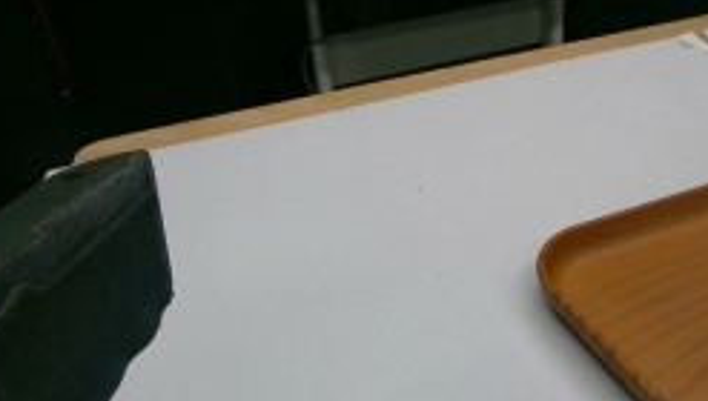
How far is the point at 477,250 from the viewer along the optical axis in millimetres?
290

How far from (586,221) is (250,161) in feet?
0.713

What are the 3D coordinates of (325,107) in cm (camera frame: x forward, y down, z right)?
(52.1, -7.7, -2.2)

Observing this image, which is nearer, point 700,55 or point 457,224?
point 457,224

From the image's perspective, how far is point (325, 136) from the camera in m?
0.435

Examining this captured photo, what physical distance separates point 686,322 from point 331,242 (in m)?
0.166

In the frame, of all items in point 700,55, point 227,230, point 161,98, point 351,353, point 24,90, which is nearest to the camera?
point 351,353

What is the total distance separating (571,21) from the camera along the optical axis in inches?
65.50

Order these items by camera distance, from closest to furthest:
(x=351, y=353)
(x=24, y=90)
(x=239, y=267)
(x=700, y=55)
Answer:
1. (x=351, y=353)
2. (x=239, y=267)
3. (x=700, y=55)
4. (x=24, y=90)

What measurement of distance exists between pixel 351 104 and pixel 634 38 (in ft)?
0.933

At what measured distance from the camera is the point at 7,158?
1663 mm

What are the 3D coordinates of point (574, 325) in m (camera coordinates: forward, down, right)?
(0.221, 0.046, 0.081)

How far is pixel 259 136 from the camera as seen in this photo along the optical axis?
0.451 metres

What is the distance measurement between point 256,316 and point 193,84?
5.207 feet

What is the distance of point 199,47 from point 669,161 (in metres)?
1.549

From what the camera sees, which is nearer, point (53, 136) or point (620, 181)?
point (620, 181)

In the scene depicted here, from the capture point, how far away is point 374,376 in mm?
230

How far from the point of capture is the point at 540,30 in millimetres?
1665

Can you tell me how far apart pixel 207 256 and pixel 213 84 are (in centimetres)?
151.6

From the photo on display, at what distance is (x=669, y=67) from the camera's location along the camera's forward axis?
1.545 ft

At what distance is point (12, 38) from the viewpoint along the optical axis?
62.74 inches

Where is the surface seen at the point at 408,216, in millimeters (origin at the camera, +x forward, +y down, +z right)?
(325, 8, 29)

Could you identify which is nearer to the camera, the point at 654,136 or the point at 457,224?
the point at 457,224
